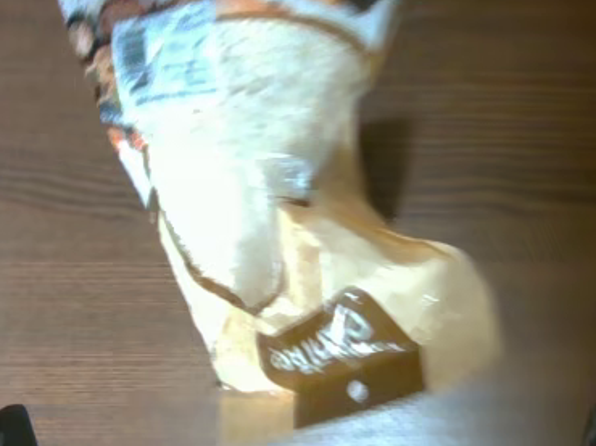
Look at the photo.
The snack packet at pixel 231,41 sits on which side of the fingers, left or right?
Left
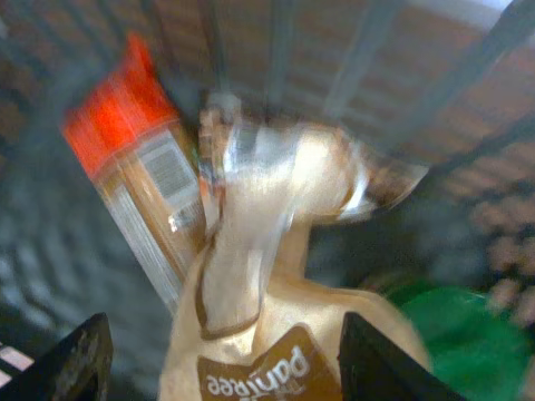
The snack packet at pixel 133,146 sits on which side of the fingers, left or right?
Left
